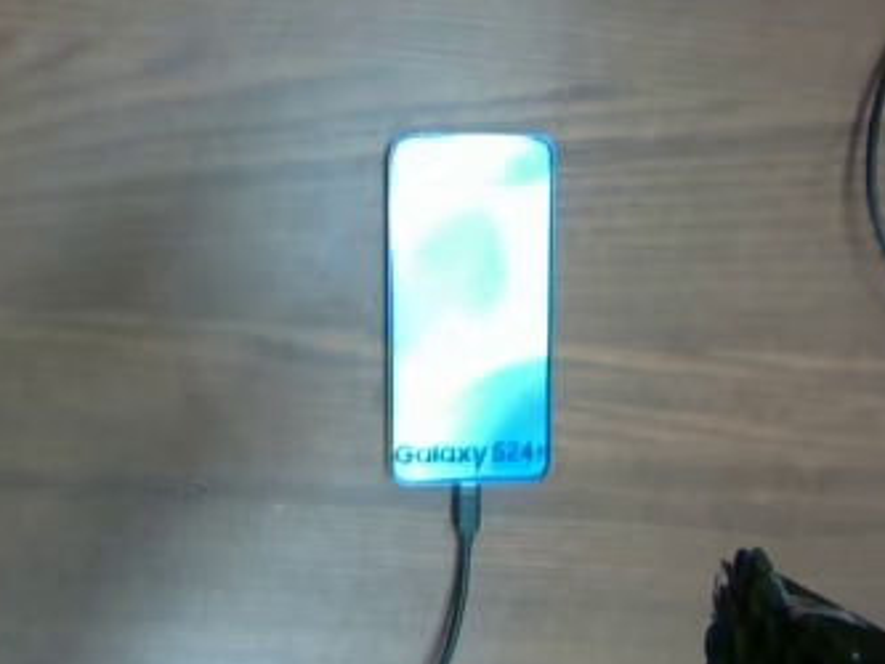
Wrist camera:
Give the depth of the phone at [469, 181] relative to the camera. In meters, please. 0.390m
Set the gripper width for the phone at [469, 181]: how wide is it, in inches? 2.9in
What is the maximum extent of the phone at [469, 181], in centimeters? 15.9cm
